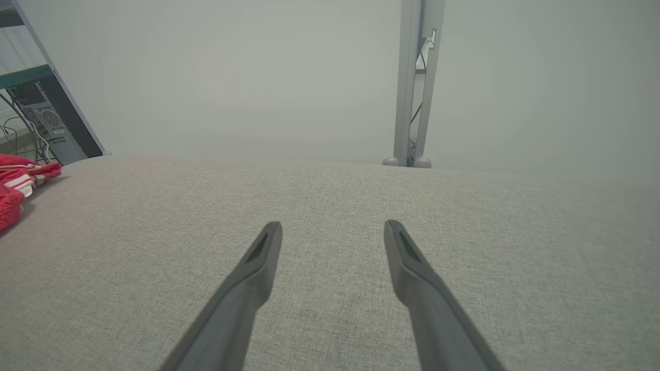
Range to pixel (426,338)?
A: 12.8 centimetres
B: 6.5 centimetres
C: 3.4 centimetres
B
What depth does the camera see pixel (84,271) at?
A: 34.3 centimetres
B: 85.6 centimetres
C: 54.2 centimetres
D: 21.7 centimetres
D
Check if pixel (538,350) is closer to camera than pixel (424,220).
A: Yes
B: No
A
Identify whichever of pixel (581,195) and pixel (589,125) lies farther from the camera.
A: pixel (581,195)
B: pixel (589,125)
B
